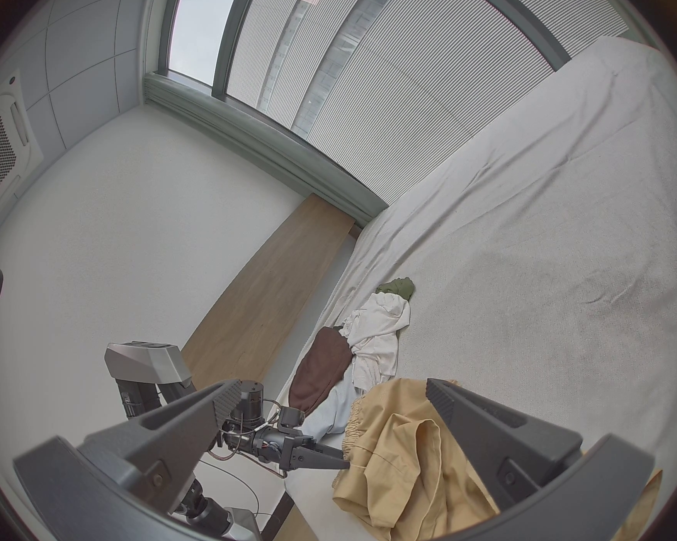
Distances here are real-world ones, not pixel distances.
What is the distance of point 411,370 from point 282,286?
0.842 metres

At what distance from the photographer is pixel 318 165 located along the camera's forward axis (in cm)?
122.1

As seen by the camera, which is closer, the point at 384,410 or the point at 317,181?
the point at 384,410

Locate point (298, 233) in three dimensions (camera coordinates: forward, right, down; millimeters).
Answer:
(1241, -248, -234)

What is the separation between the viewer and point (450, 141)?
90.5 cm

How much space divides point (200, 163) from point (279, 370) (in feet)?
4.860

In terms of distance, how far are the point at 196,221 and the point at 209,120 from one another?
832 mm

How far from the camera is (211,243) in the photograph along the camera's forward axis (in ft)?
3.337

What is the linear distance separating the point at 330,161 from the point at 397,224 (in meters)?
0.746

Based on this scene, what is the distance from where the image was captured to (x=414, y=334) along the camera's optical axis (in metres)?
0.404

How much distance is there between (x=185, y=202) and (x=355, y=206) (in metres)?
1.119

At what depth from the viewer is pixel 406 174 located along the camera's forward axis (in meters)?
1.163

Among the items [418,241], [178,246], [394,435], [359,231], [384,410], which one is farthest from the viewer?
[359,231]

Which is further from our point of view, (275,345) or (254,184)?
(254,184)

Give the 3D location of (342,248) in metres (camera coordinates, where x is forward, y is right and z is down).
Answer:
(1.438, 0.032, -0.158)

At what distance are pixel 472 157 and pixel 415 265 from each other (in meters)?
0.531

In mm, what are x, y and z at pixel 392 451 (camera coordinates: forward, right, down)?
(193, 71, 229)

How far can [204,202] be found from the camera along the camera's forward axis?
1.087 meters

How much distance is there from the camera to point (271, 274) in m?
1.053

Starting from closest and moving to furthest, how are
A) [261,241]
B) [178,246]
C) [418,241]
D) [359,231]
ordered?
1. [418,241]
2. [178,246]
3. [261,241]
4. [359,231]

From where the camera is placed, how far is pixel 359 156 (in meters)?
1.217

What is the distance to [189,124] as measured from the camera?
119.4cm

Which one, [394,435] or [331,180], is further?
[331,180]
